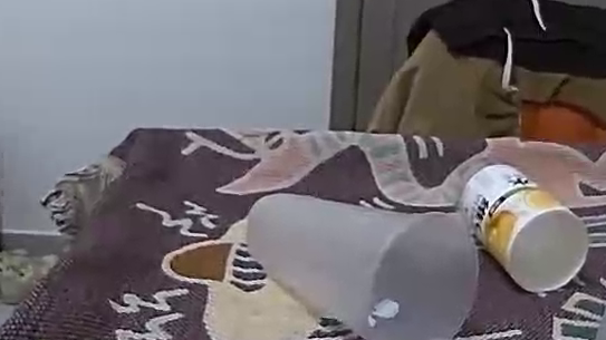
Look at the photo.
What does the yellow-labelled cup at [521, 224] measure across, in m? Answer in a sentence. The yellow-labelled cup at [521, 224] has a width of 0.060 meters.
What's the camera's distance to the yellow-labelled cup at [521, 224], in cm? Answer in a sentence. From the lens, the yellow-labelled cup at [521, 224] is about 45.4 centimeters away.
